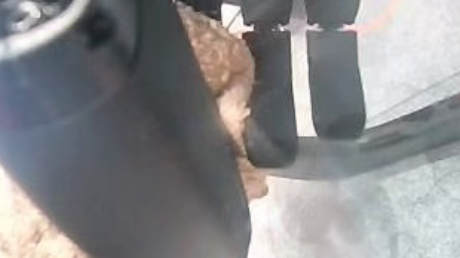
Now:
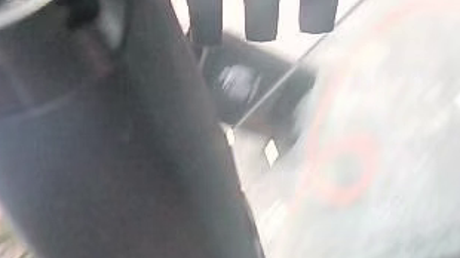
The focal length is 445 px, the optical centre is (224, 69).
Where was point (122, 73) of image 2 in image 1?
on the gripper
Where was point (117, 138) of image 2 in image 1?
on the gripper
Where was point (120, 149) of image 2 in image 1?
on the gripper
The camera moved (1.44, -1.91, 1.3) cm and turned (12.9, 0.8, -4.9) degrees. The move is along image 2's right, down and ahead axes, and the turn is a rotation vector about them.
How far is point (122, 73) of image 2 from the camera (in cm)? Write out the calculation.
In image 1: it moves with the camera, so can't triangulate
Estimated depth: about 5.7 cm
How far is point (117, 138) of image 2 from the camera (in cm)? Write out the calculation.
In image 1: it moves with the camera, so can't triangulate
Estimated depth: about 6.1 cm
